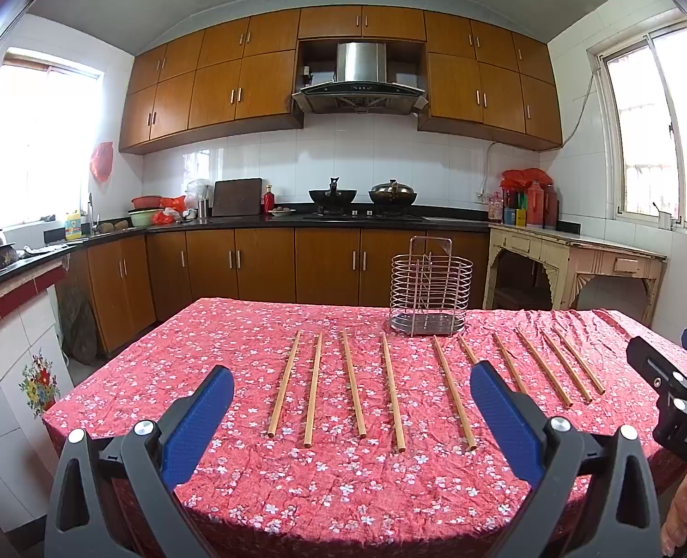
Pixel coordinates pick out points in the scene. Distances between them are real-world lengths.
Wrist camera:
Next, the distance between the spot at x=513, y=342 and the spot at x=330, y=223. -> ~4.2 ft
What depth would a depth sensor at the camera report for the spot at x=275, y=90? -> The camera is 5.1 ft from the spot at x=275, y=90.
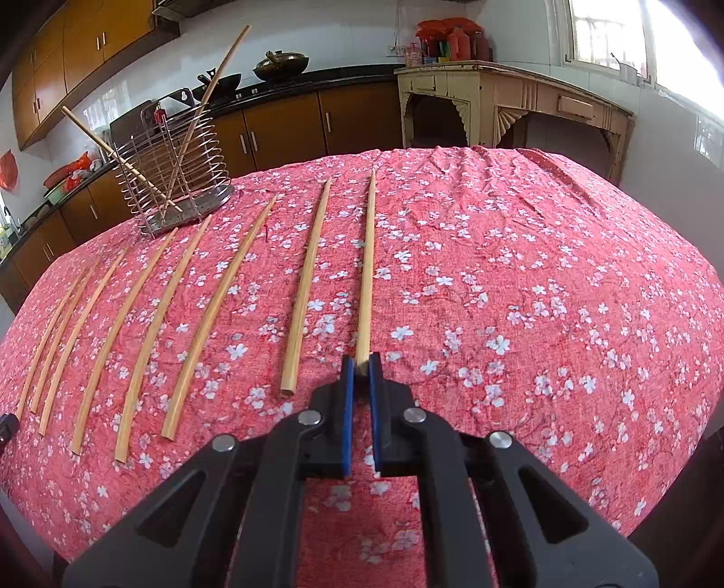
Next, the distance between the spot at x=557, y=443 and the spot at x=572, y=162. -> ~1.9 ft
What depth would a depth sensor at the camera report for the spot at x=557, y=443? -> The camera is 0.3 ft from the spot at x=557, y=443.
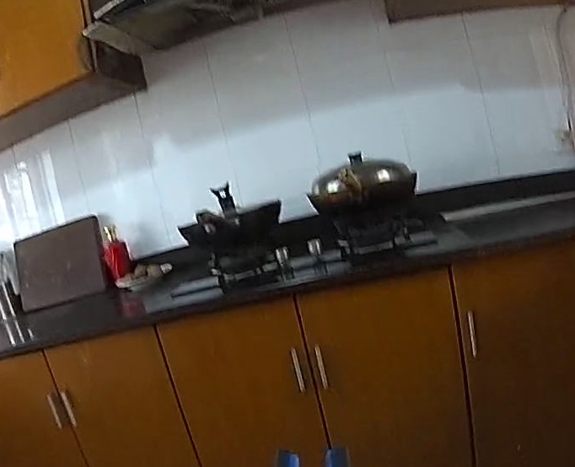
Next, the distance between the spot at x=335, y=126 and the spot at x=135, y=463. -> ~4.1 ft
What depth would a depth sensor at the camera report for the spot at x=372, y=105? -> The camera is 5.6 ft from the spot at x=372, y=105.
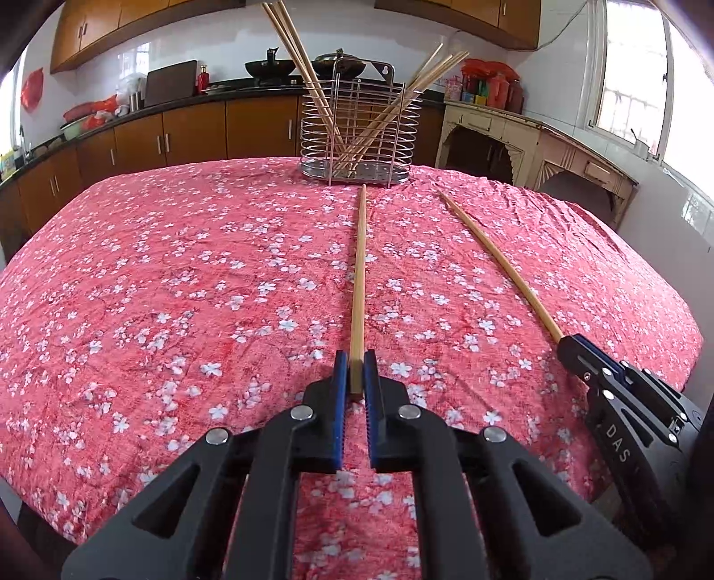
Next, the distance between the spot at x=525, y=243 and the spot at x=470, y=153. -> ~4.6 ft
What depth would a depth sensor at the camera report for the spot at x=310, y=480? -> The camera is 0.3 ft from the spot at x=310, y=480.
